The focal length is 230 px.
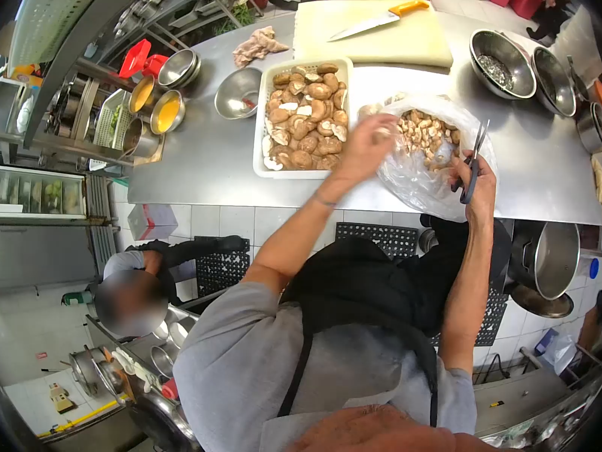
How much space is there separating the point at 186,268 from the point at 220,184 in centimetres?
112.6

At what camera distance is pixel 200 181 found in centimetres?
69.5

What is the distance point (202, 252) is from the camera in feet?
5.205

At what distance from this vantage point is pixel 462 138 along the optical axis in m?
0.393

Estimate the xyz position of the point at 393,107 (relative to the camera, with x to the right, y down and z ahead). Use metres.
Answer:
(0.194, -0.242, 0.407)

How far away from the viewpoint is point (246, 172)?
0.657m

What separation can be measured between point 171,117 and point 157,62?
0.274 meters

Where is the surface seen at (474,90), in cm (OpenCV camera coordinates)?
(48.9, -37.0, 42.5)

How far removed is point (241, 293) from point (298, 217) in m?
0.159

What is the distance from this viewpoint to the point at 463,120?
35.7 cm

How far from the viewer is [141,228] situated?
1391 mm

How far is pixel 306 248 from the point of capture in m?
0.415

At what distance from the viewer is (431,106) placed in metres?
0.395

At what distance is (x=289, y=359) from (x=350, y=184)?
10.60 inches

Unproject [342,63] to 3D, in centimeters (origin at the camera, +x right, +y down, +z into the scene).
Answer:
(10.4, -39.6, 46.2)

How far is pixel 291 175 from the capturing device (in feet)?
1.629
